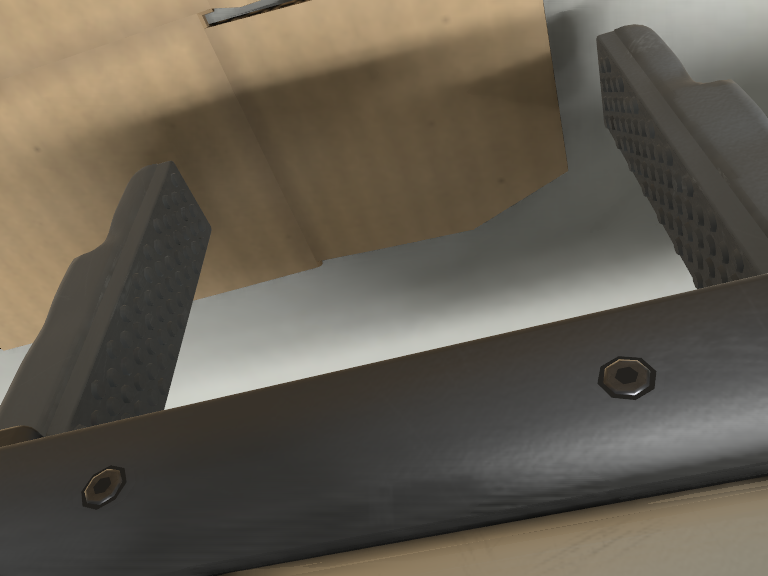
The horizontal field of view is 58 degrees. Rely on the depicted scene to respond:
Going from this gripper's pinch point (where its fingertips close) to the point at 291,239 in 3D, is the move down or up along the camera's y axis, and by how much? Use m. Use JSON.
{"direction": "down", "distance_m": 0.019}

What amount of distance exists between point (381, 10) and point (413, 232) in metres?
0.06

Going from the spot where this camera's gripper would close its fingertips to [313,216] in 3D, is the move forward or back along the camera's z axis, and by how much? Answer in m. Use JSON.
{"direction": "forward", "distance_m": 0.030}

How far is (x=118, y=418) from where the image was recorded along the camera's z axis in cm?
10.8

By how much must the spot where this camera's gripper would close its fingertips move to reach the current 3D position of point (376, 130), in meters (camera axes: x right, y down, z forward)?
(-0.002, -0.004, 0.010)

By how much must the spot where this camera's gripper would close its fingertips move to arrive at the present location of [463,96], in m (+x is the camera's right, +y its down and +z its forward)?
(0.017, -0.010, 0.001)

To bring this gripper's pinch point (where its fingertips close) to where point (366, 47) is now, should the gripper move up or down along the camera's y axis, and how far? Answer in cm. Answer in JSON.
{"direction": "up", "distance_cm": 1.9}

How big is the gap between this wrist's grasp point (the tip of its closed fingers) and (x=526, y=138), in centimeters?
3.2

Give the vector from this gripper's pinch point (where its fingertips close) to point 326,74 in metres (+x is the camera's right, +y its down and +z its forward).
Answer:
(-0.013, -0.015, 0.002)

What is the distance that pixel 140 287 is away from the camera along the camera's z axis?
123mm

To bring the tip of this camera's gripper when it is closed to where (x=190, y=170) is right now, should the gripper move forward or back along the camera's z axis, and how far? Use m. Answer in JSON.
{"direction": "forward", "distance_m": 0.021}

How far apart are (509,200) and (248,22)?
7.2 cm

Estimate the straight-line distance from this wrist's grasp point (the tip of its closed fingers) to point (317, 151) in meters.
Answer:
0.02

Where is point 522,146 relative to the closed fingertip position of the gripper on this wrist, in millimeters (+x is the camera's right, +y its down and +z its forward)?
(31, 0, 8)

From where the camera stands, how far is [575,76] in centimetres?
16.1

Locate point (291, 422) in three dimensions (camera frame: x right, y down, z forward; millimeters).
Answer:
(-9, 13, 67)

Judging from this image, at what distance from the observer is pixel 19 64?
151mm

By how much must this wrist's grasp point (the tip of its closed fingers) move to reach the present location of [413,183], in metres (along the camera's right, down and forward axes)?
(0.007, 0.007, 0.019)

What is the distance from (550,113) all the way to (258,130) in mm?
67

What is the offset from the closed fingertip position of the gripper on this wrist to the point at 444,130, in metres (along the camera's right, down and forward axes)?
(0.013, -0.004, 0.007)
